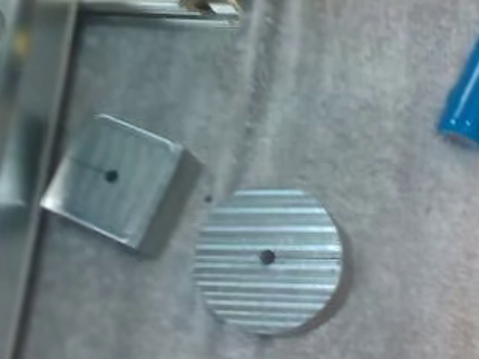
Any small square metal block in view? True or false?

true

Locate a round ribbed metal disc with one point.

(269, 258)

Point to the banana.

no banana in view

